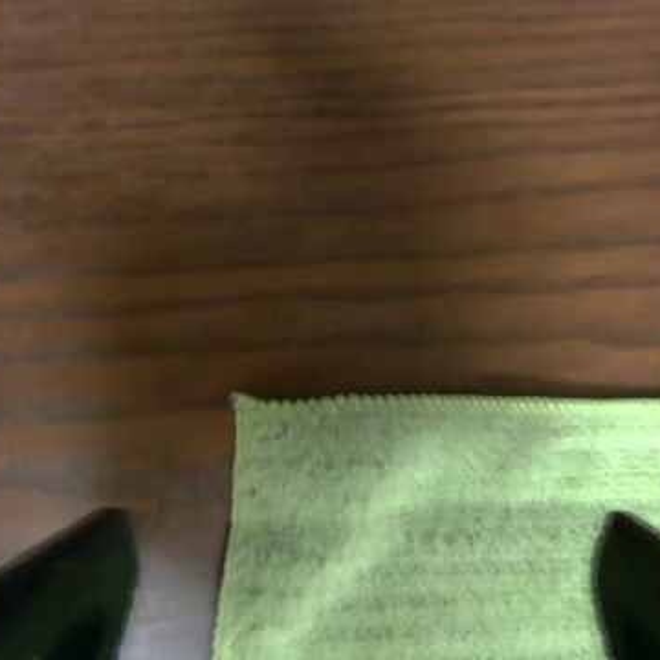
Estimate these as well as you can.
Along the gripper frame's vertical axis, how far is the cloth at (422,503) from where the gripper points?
Down: 3.8 centimetres.
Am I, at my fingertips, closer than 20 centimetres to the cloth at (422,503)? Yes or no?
Yes.
